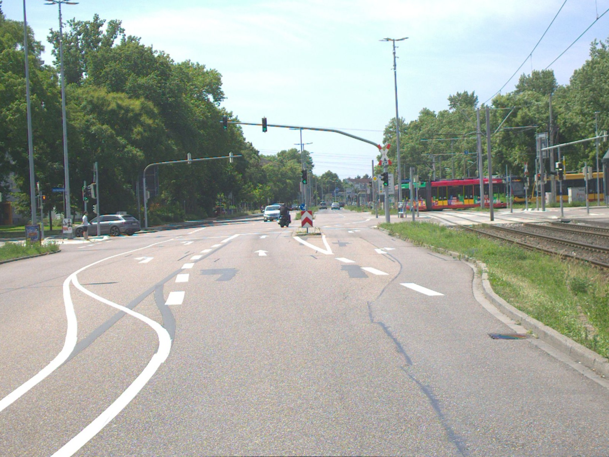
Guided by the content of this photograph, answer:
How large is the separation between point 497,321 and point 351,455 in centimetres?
864

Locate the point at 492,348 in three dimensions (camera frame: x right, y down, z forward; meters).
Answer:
(1.97, 1.24, 13.65)

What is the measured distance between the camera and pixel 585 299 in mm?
17857

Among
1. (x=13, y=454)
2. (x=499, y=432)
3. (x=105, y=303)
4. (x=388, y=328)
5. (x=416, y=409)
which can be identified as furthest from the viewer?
(x=105, y=303)

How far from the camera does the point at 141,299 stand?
2153 centimetres

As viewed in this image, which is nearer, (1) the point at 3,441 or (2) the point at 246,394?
(1) the point at 3,441

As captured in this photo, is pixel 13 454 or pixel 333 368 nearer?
pixel 13 454

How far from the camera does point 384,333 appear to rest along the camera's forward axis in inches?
602

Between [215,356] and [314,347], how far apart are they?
4.31 feet

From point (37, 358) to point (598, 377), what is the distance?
5.71m

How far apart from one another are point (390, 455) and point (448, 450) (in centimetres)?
41

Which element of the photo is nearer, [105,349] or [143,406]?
[143,406]

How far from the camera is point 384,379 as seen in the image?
11.4 metres

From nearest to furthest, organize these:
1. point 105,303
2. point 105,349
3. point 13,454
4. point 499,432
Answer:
point 13,454
point 499,432
point 105,349
point 105,303

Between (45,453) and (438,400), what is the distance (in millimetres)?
3299

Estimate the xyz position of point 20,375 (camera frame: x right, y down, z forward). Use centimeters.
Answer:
(-265, 136, 1213)

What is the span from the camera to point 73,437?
8.66 m

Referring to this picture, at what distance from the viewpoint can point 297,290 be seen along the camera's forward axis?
22.5 meters

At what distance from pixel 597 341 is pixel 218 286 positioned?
39.0 feet

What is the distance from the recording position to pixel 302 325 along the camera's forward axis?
1655cm

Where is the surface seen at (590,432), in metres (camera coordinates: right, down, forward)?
(1.91, 1.35, 8.73)

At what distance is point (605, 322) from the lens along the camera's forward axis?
13993mm

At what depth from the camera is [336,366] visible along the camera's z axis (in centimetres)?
1240
